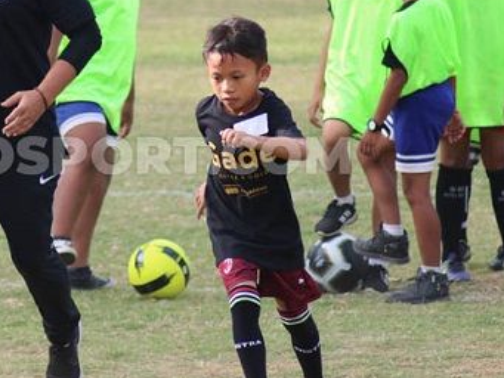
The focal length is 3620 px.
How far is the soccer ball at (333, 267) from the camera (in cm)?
1787.5
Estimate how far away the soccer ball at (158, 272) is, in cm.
1789.1
